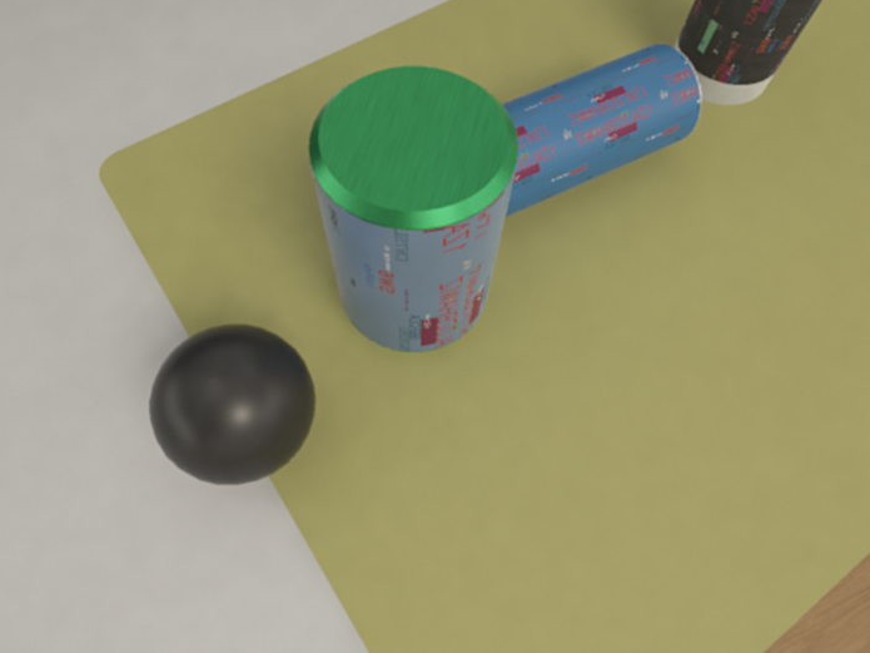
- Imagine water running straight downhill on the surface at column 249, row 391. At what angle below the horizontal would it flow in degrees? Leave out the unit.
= 24
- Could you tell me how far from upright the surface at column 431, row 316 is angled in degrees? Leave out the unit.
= 0
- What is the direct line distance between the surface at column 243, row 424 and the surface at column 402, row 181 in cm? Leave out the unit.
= 10.3
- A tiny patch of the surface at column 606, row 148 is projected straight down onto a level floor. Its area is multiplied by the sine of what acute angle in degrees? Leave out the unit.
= 25
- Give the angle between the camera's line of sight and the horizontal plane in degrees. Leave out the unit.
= 64
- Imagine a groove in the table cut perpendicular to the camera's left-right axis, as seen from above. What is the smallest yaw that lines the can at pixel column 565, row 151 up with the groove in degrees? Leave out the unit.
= 58
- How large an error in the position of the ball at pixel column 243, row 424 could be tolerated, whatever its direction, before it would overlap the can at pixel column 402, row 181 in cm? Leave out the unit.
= 3.2
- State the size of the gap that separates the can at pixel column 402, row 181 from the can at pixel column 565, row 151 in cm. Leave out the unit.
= 0.4
